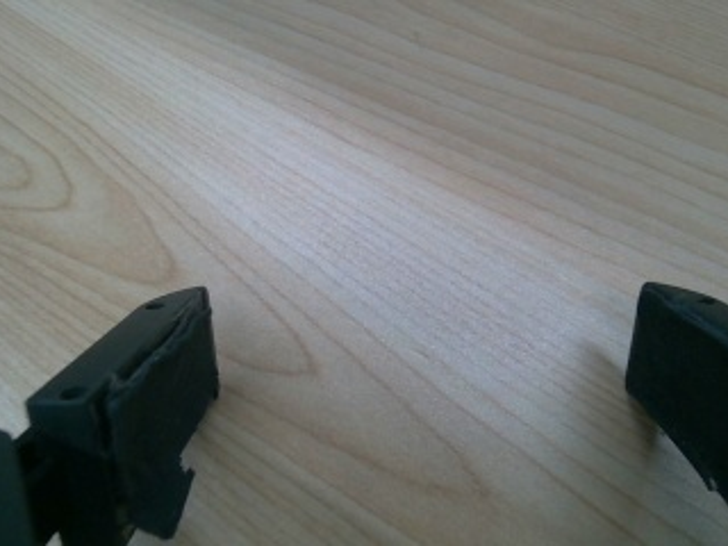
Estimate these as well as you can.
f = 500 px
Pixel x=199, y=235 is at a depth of 12.1 cm.
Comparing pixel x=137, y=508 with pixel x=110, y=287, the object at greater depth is pixel x=110, y=287.
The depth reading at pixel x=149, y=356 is 6.8 cm.
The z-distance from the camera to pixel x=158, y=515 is 7.1 cm.
